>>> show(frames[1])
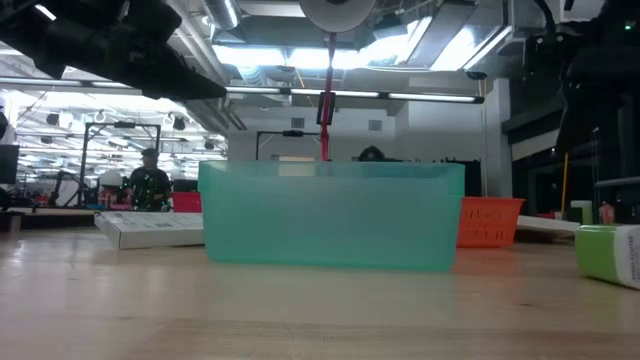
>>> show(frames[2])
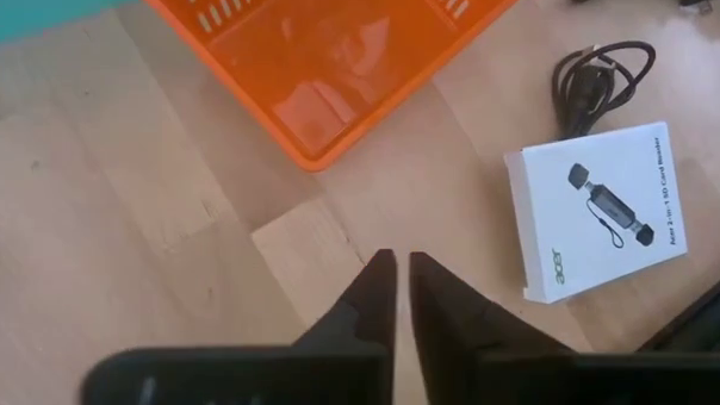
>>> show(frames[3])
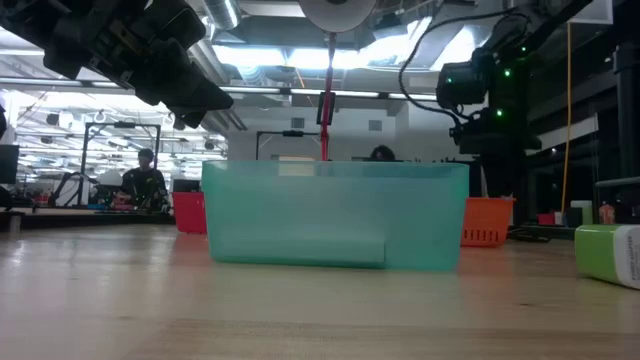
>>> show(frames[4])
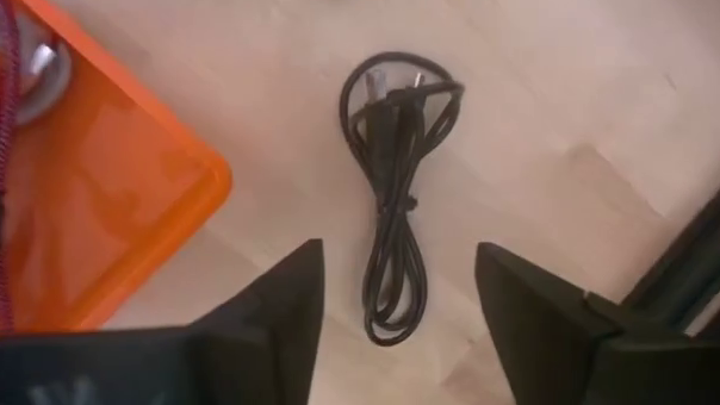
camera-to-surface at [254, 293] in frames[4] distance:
7.2 cm
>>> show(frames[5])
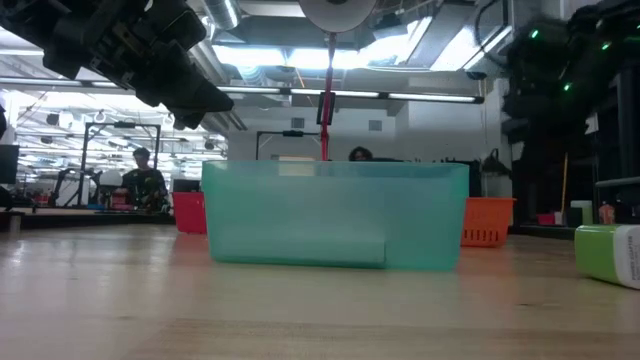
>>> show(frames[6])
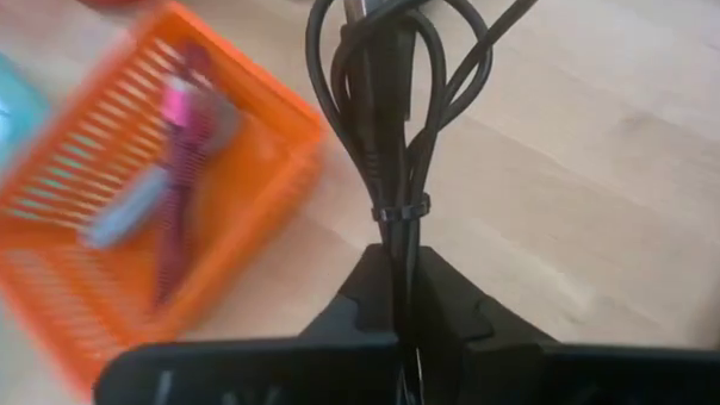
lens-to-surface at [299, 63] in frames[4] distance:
16.5 cm
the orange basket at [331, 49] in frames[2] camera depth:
23.3 cm
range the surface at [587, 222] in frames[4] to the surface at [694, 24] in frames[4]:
10.9 cm
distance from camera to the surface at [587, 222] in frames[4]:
19.7 cm
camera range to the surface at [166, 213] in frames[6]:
20.6 cm
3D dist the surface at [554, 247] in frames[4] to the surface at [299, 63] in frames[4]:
15.3 cm
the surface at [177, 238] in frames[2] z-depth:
21.2 cm
